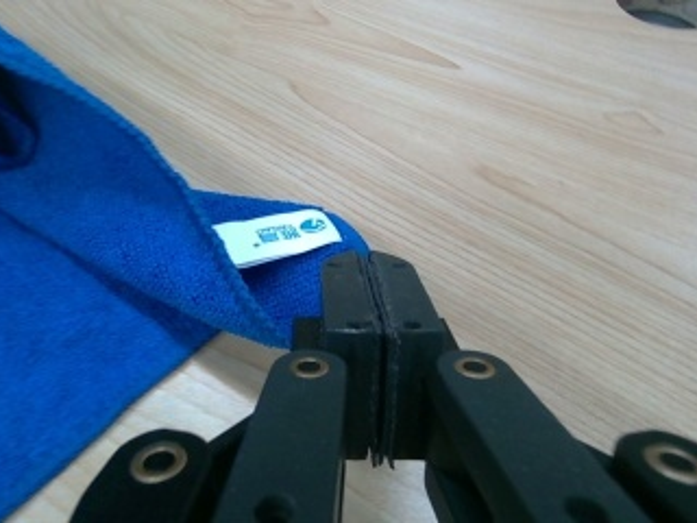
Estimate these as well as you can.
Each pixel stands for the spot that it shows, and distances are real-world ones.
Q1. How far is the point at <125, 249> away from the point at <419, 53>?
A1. 0.163 m

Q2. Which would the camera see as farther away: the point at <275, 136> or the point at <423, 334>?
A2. the point at <275, 136>

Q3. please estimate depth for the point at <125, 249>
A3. 0.129 m

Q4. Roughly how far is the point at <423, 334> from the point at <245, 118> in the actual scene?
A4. 0.151 m

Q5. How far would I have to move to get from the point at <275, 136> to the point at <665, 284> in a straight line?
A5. 0.147 m

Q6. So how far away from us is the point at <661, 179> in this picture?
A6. 0.177 m

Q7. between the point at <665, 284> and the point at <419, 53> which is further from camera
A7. the point at <419, 53>

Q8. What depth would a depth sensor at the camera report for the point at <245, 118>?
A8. 0.198 m

